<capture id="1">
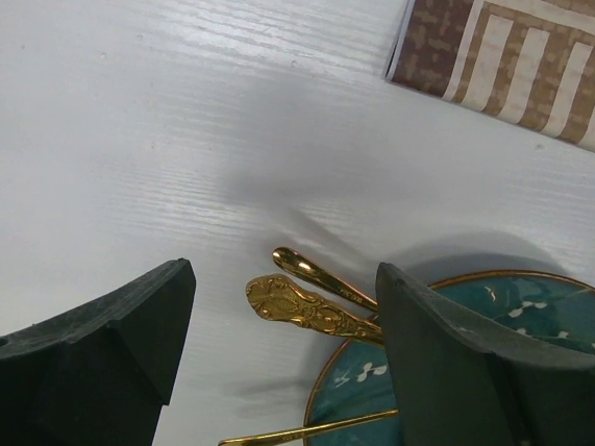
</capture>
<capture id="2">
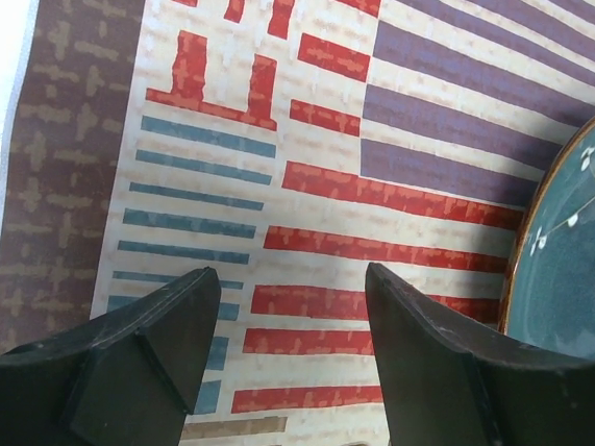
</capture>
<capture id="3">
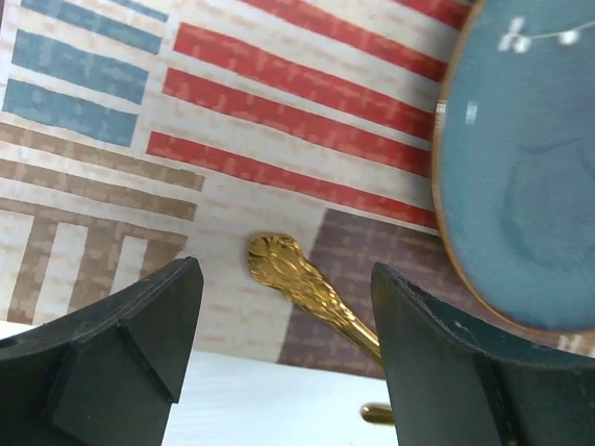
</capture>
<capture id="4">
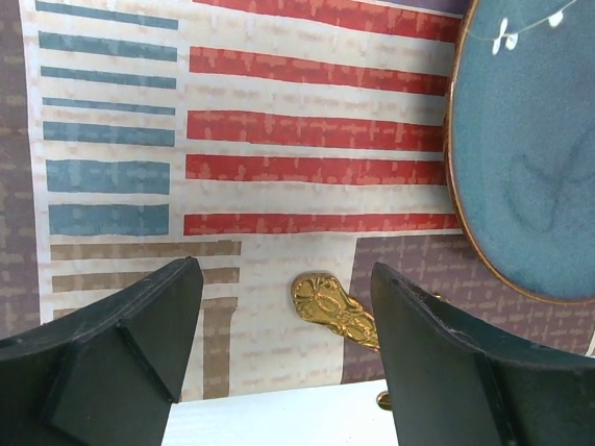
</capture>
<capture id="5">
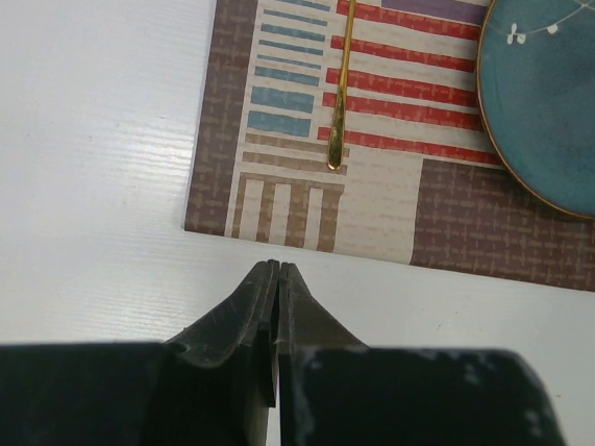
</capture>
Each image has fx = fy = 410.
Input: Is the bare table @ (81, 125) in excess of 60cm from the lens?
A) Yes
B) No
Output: B) No
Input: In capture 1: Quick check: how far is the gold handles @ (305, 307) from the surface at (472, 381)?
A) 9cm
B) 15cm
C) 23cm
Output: B) 15cm
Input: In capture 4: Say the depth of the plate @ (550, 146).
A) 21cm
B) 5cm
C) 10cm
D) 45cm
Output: A) 21cm
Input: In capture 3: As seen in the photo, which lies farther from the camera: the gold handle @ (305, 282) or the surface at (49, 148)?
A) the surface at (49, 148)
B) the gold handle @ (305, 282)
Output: B) the gold handle @ (305, 282)
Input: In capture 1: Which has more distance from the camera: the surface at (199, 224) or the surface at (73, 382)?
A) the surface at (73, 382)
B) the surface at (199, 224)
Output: B) the surface at (199, 224)
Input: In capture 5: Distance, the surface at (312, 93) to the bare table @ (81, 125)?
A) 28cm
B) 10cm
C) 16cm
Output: C) 16cm
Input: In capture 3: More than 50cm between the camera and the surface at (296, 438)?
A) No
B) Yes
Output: A) No
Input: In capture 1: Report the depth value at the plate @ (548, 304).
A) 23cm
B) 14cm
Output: A) 23cm
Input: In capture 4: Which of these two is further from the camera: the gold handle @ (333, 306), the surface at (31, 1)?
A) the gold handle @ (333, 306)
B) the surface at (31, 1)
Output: A) the gold handle @ (333, 306)
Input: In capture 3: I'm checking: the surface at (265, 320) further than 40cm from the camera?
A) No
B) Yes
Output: A) No
